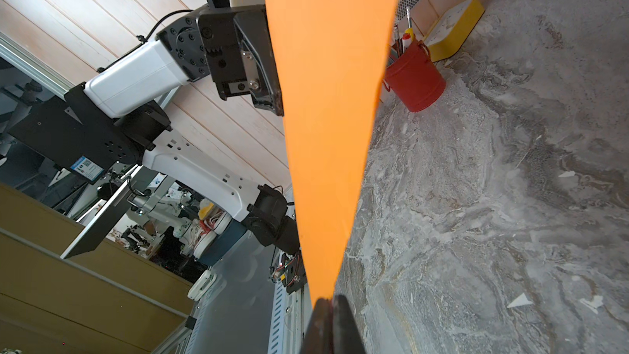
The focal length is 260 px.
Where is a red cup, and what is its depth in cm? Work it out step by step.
Location: (414, 78)
Endpoints: (399, 57), (436, 99)
Apparent span = √((436 − 399)² + (99 − 57)²) = 56 px
True span ≈ 11.3 cm
Distance from the camera = focal length × true span / apparent span = 260 × 11.3 / 56 = 52.5 cm
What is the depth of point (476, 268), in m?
0.280
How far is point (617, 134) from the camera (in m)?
0.256
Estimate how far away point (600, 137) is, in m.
0.266
